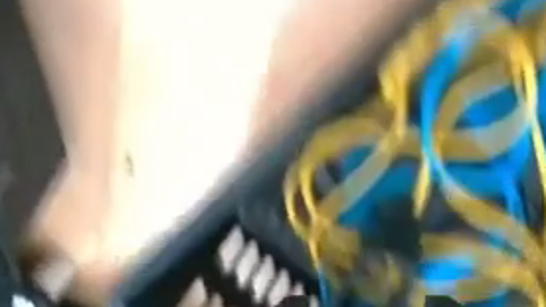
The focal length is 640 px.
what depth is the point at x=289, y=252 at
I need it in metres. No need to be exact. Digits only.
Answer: 0.21
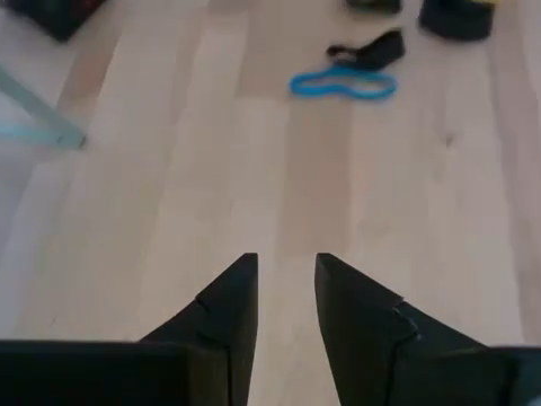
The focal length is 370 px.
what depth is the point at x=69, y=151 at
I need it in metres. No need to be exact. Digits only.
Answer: 0.32
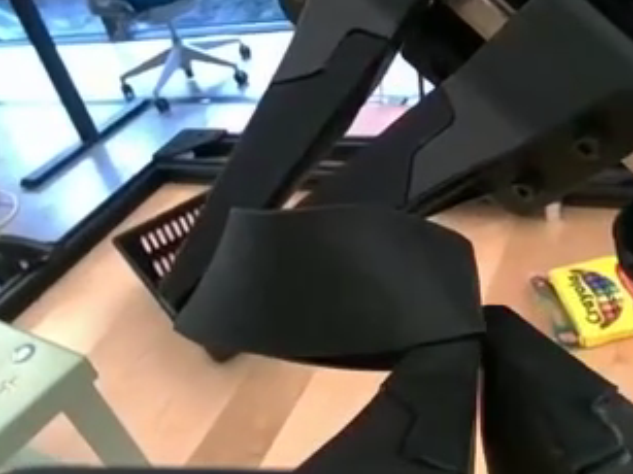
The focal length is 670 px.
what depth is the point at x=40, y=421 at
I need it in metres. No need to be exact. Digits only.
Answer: 0.27
